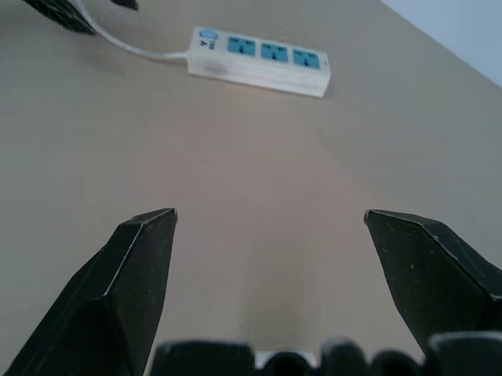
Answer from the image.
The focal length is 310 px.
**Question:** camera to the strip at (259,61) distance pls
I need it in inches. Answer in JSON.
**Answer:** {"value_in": 14.9}

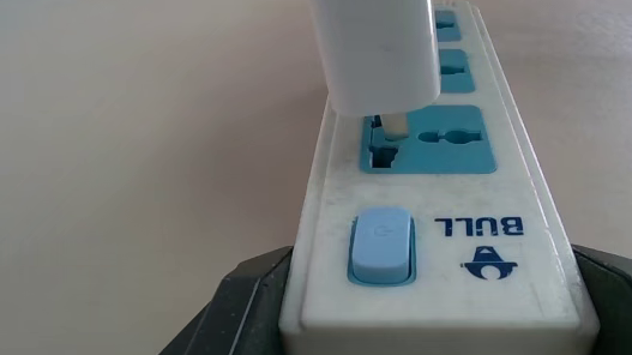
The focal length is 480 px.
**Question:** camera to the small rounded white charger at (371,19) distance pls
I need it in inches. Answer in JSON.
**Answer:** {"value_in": 3.3}

